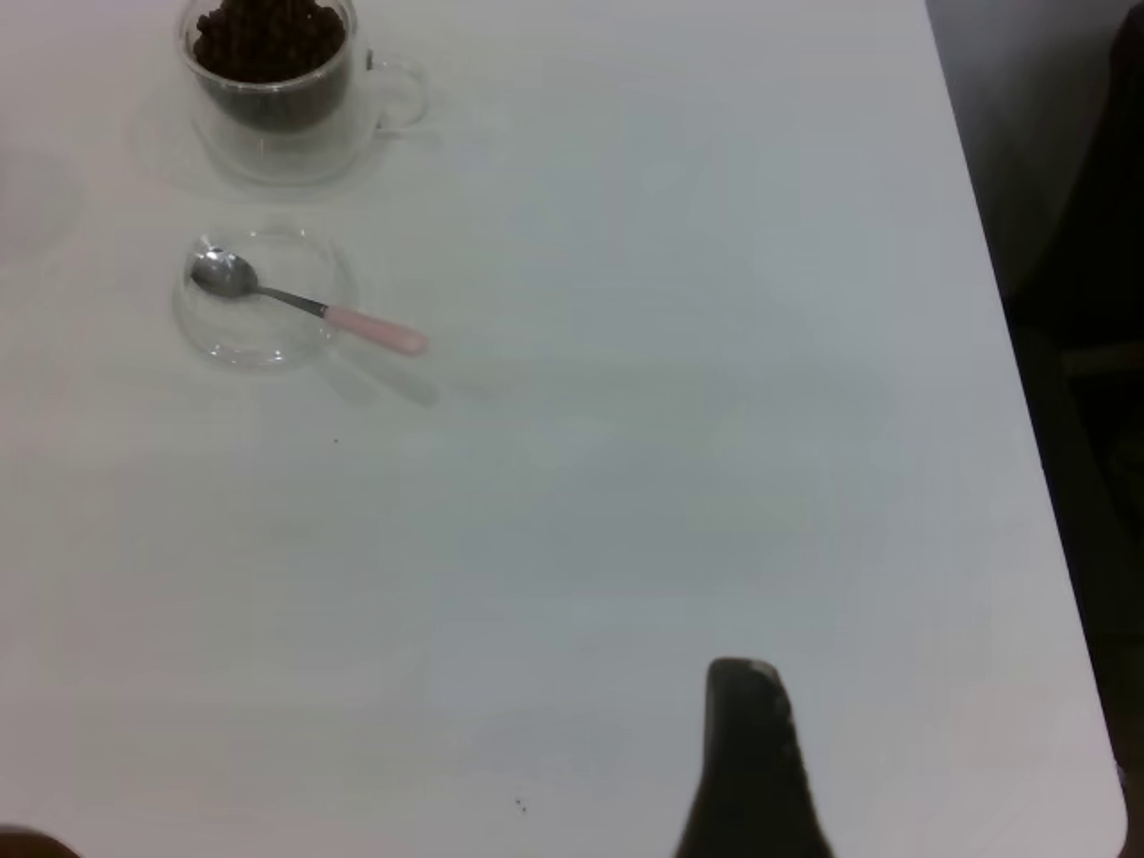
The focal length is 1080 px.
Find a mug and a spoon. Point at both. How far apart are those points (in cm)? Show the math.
Mug: at (292, 133), depth ≈ 57.3 cm
Spoon: at (224, 276), depth ≈ 54.5 cm
Difference across the image ≈ 8.4 cm
Depth difference = 57.3 - 54.5 = 2.8 cm
Distance = sqrt(difference across the image^2 + depth difference^2) = sqrt(8.4^2 + 2.8^2) = 8.9 cm
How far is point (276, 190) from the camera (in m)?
0.573
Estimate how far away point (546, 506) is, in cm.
49.9
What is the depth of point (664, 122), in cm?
61.0
